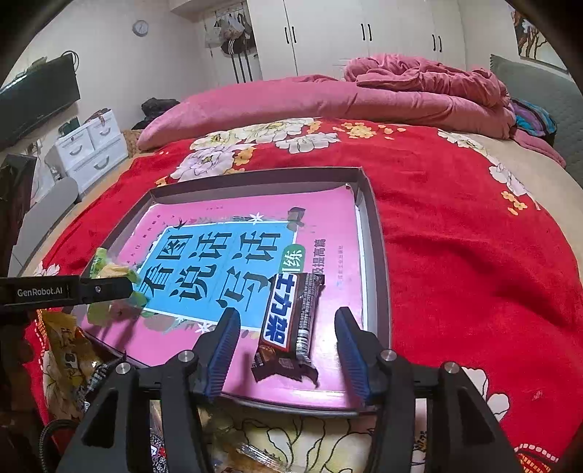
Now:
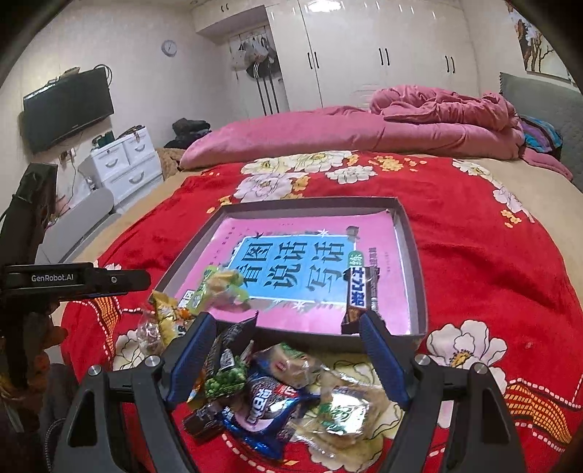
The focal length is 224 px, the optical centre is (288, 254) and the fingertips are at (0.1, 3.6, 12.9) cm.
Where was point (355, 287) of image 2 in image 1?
[275, 309]
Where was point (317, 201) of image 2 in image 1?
[257, 175]
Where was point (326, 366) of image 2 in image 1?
[231, 426]
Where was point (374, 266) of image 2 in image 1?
[315, 271]
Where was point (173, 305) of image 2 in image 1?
[64, 325]
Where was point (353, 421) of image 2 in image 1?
out of view
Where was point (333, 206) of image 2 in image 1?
[277, 181]
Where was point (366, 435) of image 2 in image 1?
out of view
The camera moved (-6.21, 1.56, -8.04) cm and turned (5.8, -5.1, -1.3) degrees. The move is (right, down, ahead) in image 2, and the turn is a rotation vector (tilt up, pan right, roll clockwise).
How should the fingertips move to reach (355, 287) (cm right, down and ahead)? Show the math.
Same point in image 1: (275, 309)
Lens distortion: small
Corrected for the turn = (275, 309) rotated by (-5.8, 5.1, 1.3) degrees = (293, 334)
Shift in x = 293 - 355 = -62 px
Pixels from centre = 293 - 288 = 5 px
Depth = (focal length * move right - pixels from centre * move ahead) / shift = (224 * (-6.21) - 5 * (-8.04)) / (-62) = (-1391.04 - (-40.2)) / (-62) = -1350.84 / (-62) = 21.8 cm
Right of the camera ~ 6.7 cm
Down from the camera ~ 3.4 cm
From the fingertips = (right, down, depth) - fingertips = (6.7, 3.4, 21.8) - (0.1, 3.6, 12.9) = (6.6, -0.2, 8.9) cm
Between the fingers? no
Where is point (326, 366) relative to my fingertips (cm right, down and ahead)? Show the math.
Same point in image 1: (231, 426)
Lens distortion: too large to triangulate
Estimated depth ~ 16.8 cm
Right of the camera ~ 3.1 cm
Down from the camera ~ 9.3 cm
From the fingertips = (right, down, depth) - fingertips = (3.1, 9.3, 16.8) - (0.1, 3.6, 12.9) = (3.0, 5.7, 3.9) cm
Between the fingers? no
